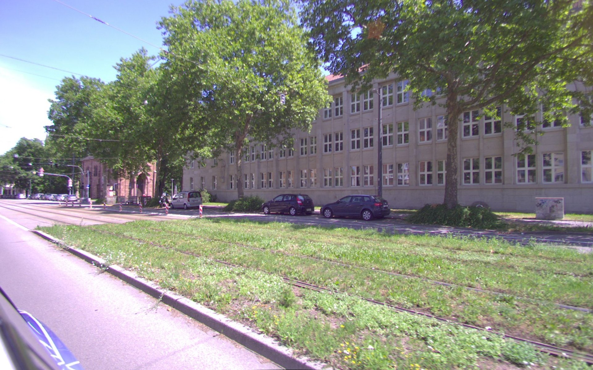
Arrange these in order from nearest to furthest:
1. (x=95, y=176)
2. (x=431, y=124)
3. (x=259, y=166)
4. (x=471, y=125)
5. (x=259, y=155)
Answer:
(x=471, y=125) → (x=431, y=124) → (x=259, y=155) → (x=259, y=166) → (x=95, y=176)

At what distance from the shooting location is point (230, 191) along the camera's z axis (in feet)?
139

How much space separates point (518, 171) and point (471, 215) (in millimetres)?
10736

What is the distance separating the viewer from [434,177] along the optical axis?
24611mm

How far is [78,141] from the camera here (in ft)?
146

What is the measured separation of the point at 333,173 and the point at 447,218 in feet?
57.4

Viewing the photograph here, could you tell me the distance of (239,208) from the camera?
81.2ft

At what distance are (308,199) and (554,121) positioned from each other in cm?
1664

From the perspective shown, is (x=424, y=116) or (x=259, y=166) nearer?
(x=424, y=116)

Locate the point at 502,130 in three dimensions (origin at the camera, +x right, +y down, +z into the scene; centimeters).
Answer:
(1474, -361, 2151)

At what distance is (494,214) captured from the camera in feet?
44.7

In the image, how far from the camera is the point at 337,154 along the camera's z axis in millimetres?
31036

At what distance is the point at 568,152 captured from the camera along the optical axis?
1920cm

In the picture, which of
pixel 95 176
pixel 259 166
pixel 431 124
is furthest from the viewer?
pixel 95 176

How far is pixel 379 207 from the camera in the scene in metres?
16.6

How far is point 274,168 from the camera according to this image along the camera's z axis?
121 feet

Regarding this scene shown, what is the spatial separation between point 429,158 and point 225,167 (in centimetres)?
2769

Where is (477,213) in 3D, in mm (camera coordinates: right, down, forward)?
(8233, 1261, 13687)

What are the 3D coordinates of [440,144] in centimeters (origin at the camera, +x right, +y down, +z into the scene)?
(1172, -304, 2436)

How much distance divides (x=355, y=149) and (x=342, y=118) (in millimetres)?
3422

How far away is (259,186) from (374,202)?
23.8 meters

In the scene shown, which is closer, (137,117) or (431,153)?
(431,153)

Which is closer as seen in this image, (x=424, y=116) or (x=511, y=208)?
(x=511, y=208)
